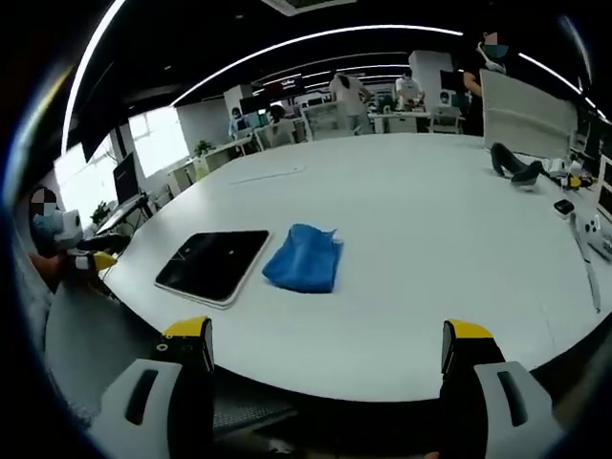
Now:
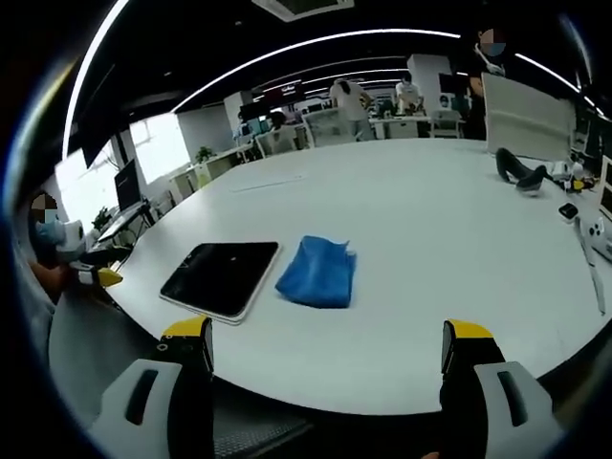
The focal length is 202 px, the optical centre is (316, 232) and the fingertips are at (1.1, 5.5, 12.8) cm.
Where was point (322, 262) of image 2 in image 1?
[309, 249]
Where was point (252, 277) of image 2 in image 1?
[242, 264]
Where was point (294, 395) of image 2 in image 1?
[286, 381]
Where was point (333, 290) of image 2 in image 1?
[318, 275]
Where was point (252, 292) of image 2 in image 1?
[241, 278]
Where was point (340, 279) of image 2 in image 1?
[326, 266]
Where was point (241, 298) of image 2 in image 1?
[231, 285]
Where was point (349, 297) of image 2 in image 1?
[333, 283]
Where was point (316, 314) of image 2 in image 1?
[303, 299]
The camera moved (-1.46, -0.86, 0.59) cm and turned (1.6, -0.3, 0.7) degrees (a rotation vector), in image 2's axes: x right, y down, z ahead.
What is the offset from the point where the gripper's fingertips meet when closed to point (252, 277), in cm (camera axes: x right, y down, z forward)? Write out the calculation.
Same point in image 1: (242, 264)
Lens distortion: small
With the camera's turn undone = (242, 264) rotated by (-1.6, 0.3, -0.7) degrees = (243, 271)
Parallax in x = 243 - 252 = -9 px, too small to triangulate
Depth by eye ≈ 28.1 cm
Right of the camera ≈ -9.4 cm
Down from the camera ≈ 6.7 cm
Offset = (right, down, depth) - fingertips = (-9.4, 6.7, 28.1) - (1.1, 5.5, 12.8) = (-10.5, 1.2, 15.3) cm
Between the fingers? no
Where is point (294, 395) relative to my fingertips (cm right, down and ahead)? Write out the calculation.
Same point in image 1: (286, 381)
Lens distortion: too large to triangulate
Depth by eye ≈ 13.9 cm
Right of the camera ≈ -2.1 cm
Down from the camera ≈ 15.0 cm
Offset = (right, down, depth) - fingertips = (-2.1, 15.0, 13.9) - (1.1, 5.5, 12.8) = (-3.2, 9.5, 1.1) cm
Between the fingers? no
